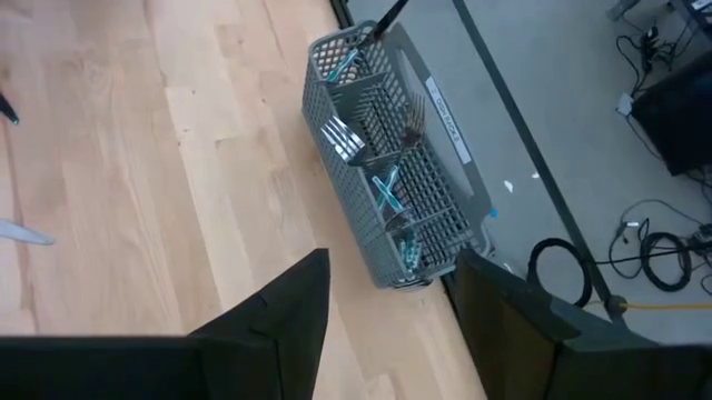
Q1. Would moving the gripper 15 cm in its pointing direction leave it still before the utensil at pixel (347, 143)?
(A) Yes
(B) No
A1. A

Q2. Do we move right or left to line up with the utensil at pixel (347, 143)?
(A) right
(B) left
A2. B

